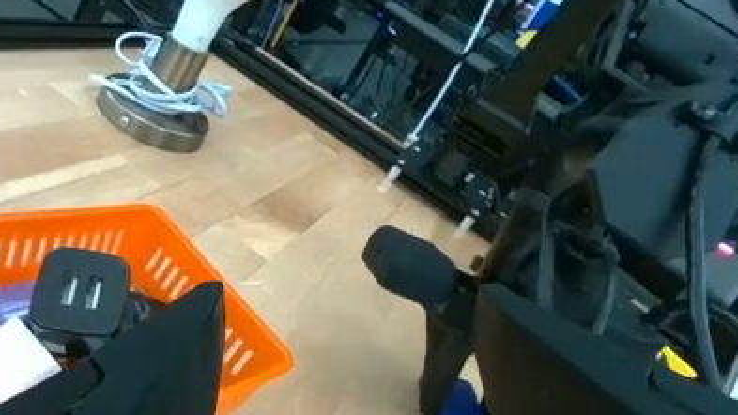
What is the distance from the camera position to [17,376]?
0.199m

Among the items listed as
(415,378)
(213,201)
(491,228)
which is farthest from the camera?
(491,228)

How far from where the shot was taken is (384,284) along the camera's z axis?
35.6 centimetres

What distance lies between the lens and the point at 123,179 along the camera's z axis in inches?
16.53

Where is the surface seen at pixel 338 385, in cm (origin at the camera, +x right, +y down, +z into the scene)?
(-1.9, 10.7, 36.6)

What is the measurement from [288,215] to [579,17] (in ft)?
1.120

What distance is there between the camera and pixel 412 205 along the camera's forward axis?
74.0cm

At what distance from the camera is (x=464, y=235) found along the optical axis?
754mm

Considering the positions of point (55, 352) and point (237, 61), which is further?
point (237, 61)

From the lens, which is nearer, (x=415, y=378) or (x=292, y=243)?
(x=415, y=378)

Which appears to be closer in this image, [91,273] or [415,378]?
[91,273]

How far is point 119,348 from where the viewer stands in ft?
0.242

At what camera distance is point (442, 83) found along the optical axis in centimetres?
121.0

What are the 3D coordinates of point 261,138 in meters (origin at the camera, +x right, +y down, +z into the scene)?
(-0.117, -0.075, 0.647)

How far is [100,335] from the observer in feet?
0.686

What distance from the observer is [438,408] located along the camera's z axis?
0.386 meters

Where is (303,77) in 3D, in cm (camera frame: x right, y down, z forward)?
(-9.6, -18.6, 86.8)

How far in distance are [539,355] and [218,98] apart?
490 mm

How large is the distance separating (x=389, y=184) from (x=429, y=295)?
41.4 centimetres

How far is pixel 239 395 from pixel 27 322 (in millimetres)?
88

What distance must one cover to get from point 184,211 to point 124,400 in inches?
15.20

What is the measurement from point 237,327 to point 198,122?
29.3 cm

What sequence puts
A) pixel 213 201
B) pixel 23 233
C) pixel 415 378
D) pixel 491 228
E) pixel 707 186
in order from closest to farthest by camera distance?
pixel 23 233 → pixel 707 186 → pixel 415 378 → pixel 213 201 → pixel 491 228
